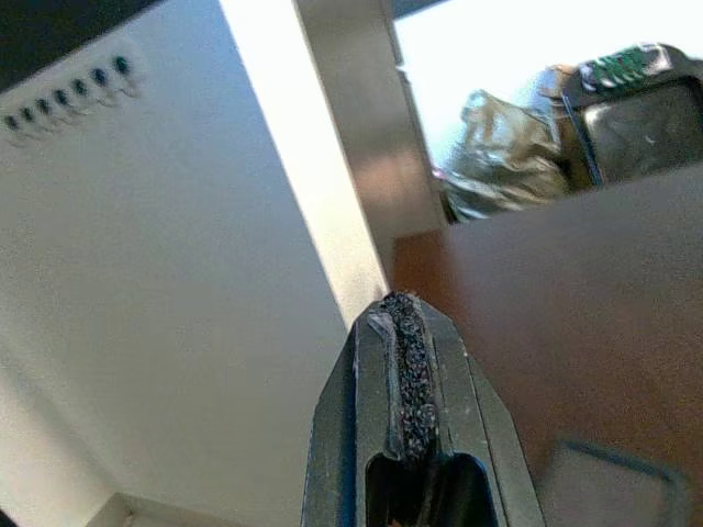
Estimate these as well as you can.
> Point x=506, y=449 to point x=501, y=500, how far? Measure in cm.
0.8 centimeters
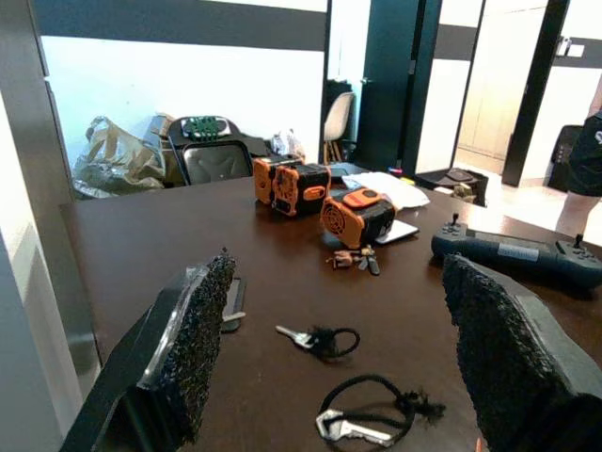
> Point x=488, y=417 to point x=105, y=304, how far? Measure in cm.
44.8 centimeters
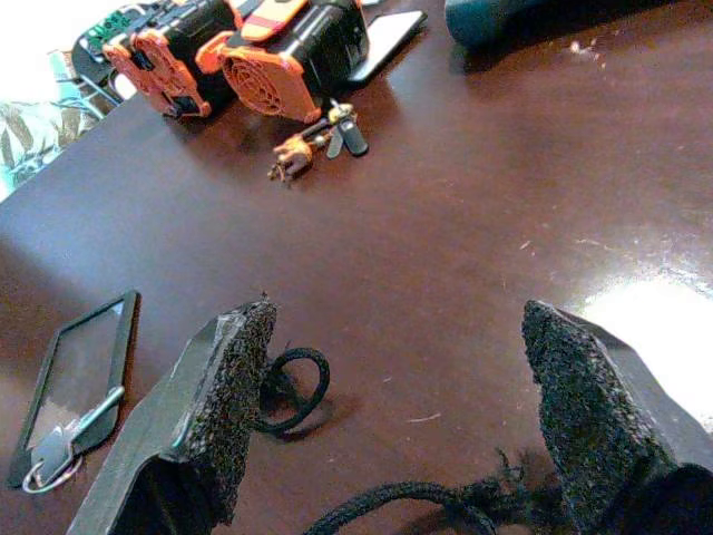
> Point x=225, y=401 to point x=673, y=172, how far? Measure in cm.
19.6 centimeters
